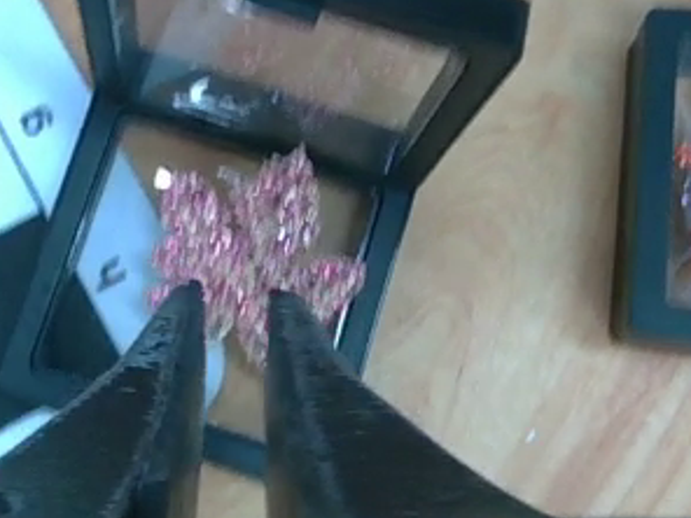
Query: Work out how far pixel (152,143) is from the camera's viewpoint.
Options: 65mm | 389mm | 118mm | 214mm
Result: 214mm
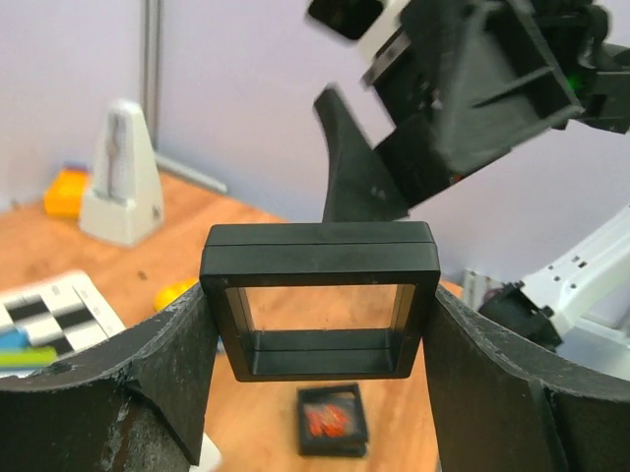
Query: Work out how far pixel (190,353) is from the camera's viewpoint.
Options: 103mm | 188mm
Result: 103mm
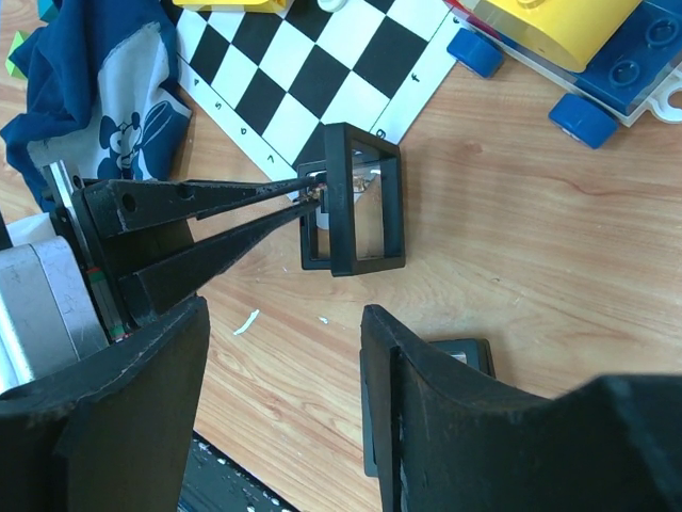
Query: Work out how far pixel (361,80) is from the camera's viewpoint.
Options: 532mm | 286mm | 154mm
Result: 286mm
